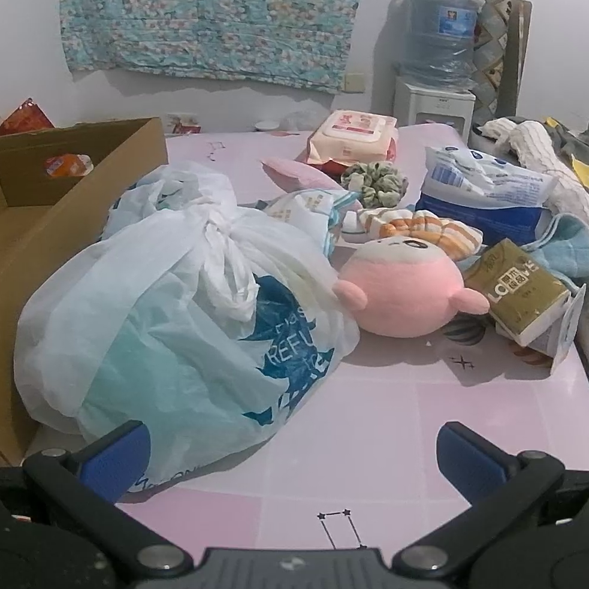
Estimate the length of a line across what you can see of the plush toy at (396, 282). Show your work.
True span ≈ 7.7 cm
Edges: (362, 245), (438, 328)
Apparent span = √((438 − 362)² + (328 − 245)²) = 113 px
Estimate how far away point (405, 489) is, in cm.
25.3
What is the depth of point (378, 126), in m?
0.589
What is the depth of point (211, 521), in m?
0.240
